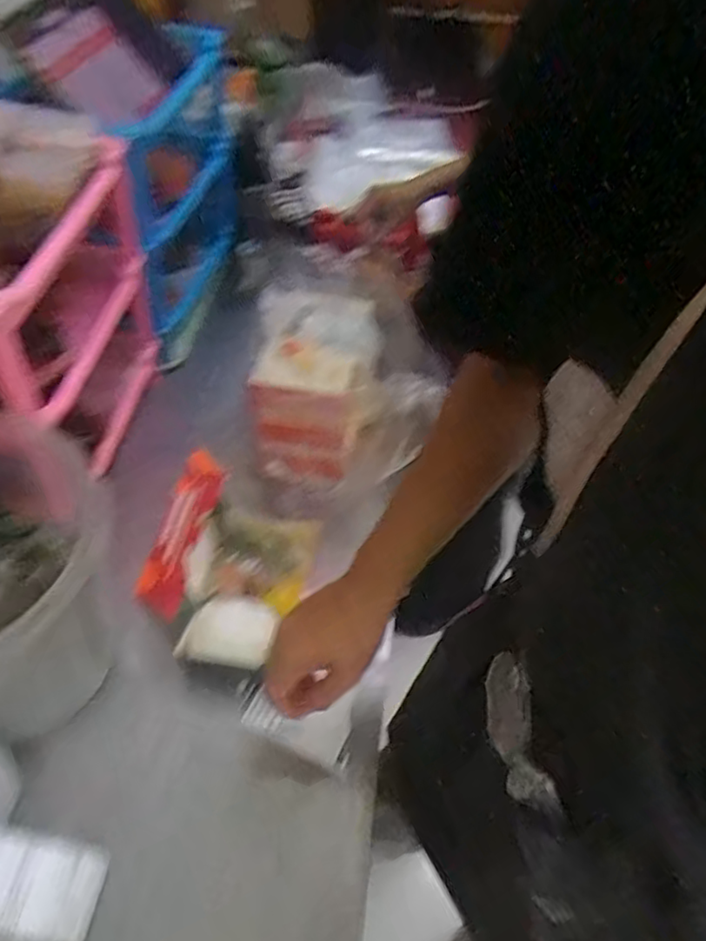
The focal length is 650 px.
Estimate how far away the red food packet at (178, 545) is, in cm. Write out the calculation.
Opposite edges: (214, 458), (151, 611)
Physical size ≈ 16.3 cm
Apparent size = √((214 − 151)² + (611 − 458)²) = 165 px
Distance = focal length × physical size / apparent size = 650 × 16.3 / 165 = 64.2 cm
